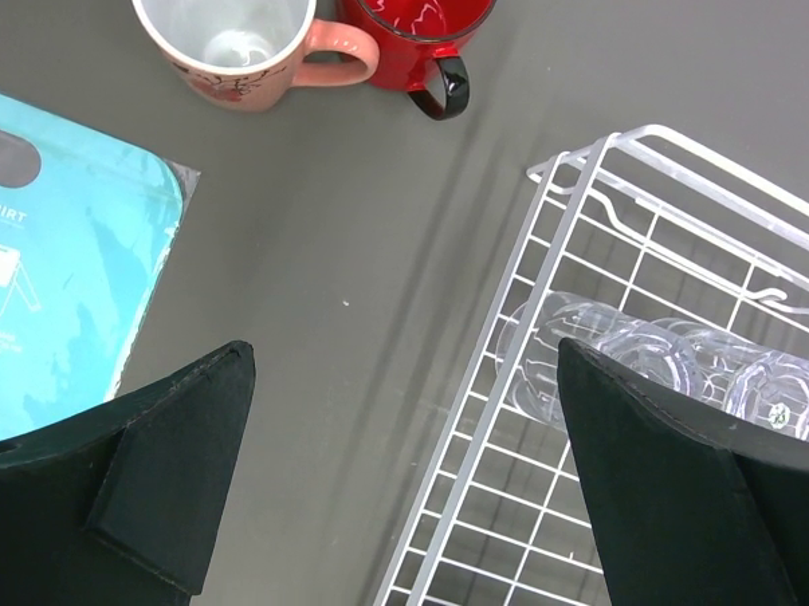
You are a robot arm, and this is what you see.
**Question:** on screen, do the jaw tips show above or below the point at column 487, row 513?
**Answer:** above

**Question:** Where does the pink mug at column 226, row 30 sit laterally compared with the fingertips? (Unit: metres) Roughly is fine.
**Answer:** 0.11 metres left

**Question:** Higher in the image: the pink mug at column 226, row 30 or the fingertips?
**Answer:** the pink mug at column 226, row 30

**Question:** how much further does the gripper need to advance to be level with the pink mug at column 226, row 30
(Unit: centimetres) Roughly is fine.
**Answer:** ~25 centimetres

